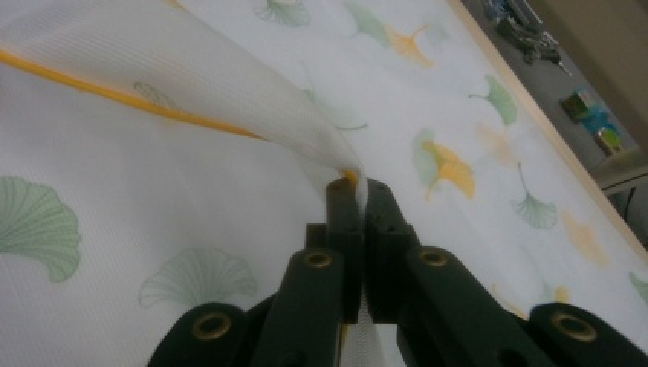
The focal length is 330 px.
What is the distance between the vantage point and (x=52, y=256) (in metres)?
0.140

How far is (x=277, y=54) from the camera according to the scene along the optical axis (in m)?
0.237

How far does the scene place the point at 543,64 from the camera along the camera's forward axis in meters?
1.929

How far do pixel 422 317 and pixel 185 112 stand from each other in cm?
16.3

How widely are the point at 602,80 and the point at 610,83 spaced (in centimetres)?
2.7

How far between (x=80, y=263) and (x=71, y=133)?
0.215 ft

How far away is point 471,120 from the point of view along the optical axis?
0.293m

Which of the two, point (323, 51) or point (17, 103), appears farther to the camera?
point (323, 51)

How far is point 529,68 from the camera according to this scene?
186.0 cm

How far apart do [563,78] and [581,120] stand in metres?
0.294

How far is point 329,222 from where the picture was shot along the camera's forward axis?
8.7 centimetres

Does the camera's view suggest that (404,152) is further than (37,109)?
Yes

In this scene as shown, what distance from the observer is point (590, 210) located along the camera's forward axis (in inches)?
12.12

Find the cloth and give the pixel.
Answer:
(231, 84)

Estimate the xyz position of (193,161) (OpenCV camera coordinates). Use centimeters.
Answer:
(-7.1, -1.3, 18.1)

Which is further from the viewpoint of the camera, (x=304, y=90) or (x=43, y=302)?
(x=304, y=90)

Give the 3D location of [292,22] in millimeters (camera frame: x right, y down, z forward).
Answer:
(-23, -126, 256)

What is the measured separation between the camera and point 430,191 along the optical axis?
0.241 metres
